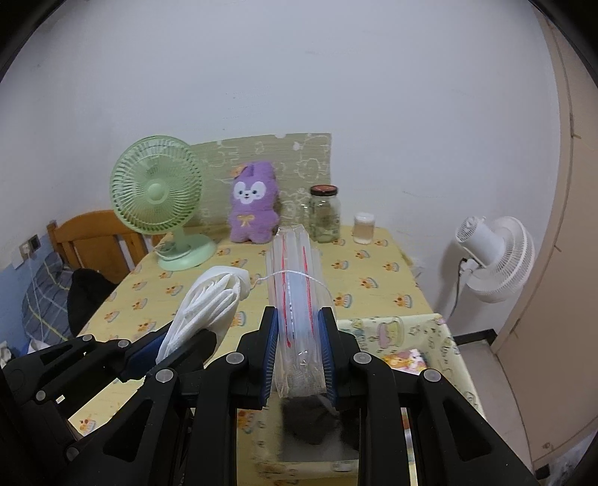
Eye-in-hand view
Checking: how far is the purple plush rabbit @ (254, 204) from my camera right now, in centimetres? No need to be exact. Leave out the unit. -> 58
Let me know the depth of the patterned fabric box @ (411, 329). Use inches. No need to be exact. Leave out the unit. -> 9
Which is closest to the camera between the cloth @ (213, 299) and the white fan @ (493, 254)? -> cloth
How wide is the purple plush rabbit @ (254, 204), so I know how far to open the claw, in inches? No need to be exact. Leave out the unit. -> 5
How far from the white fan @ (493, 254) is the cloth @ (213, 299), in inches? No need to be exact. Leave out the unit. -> 29
